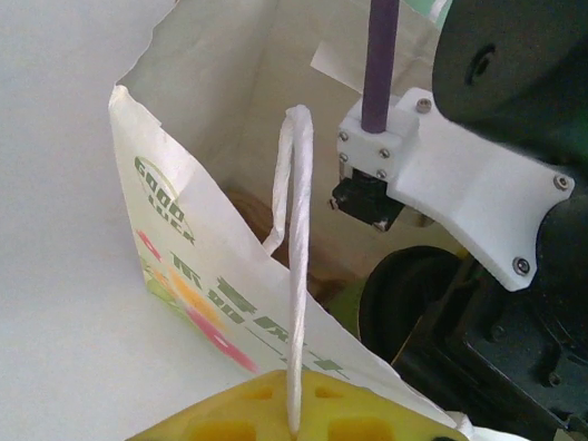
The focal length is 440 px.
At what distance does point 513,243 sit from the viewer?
139mm

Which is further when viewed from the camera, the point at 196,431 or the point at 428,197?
the point at 428,197

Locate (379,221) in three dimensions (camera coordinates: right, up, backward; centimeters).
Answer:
(3.1, 0.0, -15.9)

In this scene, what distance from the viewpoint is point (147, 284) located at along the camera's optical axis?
348mm

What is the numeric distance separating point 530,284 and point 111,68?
43.8cm

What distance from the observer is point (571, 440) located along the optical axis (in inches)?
5.56

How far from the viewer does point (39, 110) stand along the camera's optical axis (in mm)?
405

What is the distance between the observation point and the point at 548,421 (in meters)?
0.132

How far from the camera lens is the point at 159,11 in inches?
19.31

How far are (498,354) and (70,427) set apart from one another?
310 millimetres

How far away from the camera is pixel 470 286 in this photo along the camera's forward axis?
0.151 metres

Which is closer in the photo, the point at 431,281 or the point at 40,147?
the point at 431,281

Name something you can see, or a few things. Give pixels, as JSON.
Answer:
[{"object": "bag", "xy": [185, 282]}]

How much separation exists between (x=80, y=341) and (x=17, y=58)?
0.930 ft

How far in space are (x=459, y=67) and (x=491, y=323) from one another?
0.089 meters

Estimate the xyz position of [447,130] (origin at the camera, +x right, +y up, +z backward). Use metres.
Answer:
(0.052, 0.030, -0.150)

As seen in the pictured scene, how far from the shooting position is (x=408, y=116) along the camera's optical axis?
14.9 cm

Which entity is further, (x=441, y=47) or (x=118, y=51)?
(x=118, y=51)
